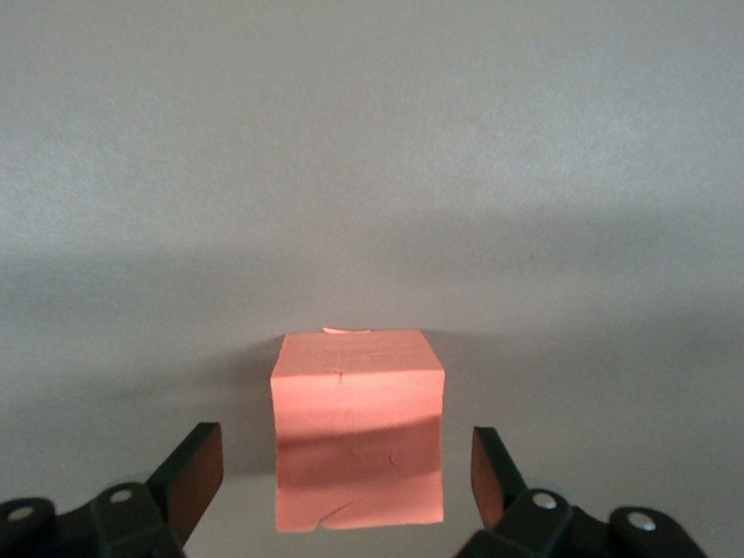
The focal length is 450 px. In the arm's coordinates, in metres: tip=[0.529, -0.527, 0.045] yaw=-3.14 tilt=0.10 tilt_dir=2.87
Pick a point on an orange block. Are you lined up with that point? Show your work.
Orange block: at (358, 428)
Spot straight below the gripper: (347, 454)
Error right in the image ≈ 0.004 m
Error up in the image ≈ 0.013 m
Image right, in the arm's axes = (cos(yaw), sin(yaw)) = (cos(-3.14), sin(-3.14)) = (-1.000, -0.002)
Image up, in the arm's axes = (-sin(yaw), cos(yaw)) = (0.002, -1.000)
Move = error right × image right + error up × image up = 0.004 × (-1.000, -0.002) + 0.013 × (0.002, -1.000) = (-0.004, -0.013) m
New position = tip + move = (0.529, -0.527) + (-0.004, -0.013) = (0.525, -0.540) m
Distance to move = √((-0.004)² + (-0.013)²) = 0.014 m
Lined up (within 0.02 m)? 0.014 < 0.02, so yes
